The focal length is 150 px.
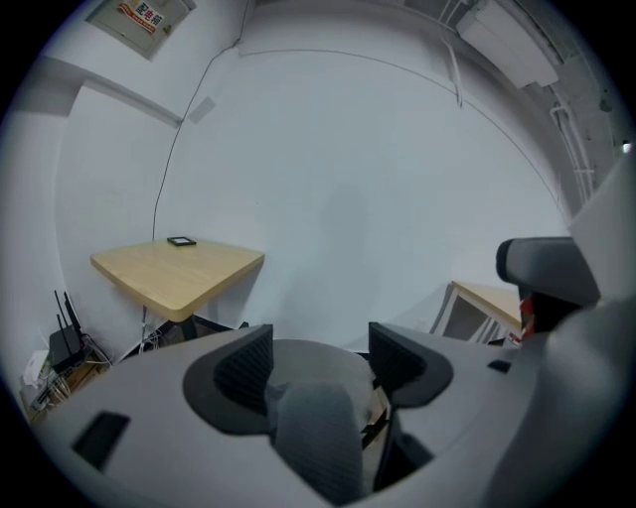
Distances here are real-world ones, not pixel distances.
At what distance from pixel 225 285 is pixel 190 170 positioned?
816 millimetres

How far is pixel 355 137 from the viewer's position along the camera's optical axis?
0.630 meters

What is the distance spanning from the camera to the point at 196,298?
271mm

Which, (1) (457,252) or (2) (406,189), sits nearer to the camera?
(2) (406,189)

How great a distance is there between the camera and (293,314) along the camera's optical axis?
2.839 feet

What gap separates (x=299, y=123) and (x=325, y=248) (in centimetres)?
67.0

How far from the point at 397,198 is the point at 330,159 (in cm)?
39.2

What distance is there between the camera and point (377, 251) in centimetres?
76.1

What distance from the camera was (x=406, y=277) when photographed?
79.0 centimetres

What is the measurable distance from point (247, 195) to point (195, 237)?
433 mm

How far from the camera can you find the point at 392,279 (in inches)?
31.31

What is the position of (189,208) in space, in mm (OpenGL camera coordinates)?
(-782, 276, -716)

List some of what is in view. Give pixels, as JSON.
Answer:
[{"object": "clothing", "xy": [319, 437]}]

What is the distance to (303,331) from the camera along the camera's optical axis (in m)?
0.893

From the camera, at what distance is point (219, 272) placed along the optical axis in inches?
16.72

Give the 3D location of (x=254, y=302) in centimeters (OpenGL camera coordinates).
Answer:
(-39.2, -29.3, -85.1)

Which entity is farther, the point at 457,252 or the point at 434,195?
the point at 457,252
